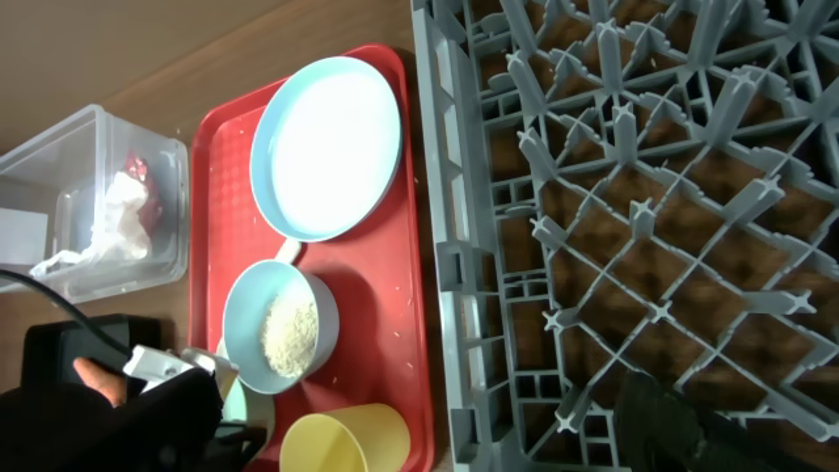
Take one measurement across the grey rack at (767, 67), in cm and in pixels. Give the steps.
Actual span ~ 21.8 cm
Opposite edges: (433, 235), (827, 235)
Span in the image = 827 - 433 = 394 px
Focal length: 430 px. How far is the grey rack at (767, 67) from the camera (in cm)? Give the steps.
Depth = focal length * actual span / span in the image = 430 * 21.8 / 394 = 23.8 cm
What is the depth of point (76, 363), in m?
0.58
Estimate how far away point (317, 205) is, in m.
0.43
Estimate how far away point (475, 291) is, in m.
0.28
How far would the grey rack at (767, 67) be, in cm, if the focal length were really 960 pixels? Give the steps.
Depth = focal length * actual span / span in the image = 960 * 21.8 / 394 = 53.1 cm
